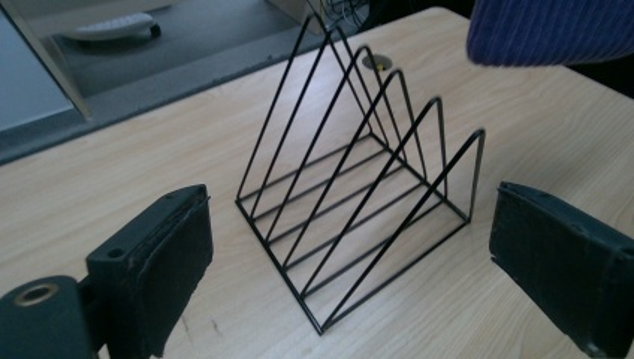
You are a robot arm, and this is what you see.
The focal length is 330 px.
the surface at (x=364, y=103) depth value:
45.3 centimeters
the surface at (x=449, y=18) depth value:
61.3 centimeters
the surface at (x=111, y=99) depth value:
134.3 centimeters
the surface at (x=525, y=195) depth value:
7.4 centimeters
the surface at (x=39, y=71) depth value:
107.7 centimeters
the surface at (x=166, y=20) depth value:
175.0 centimeters
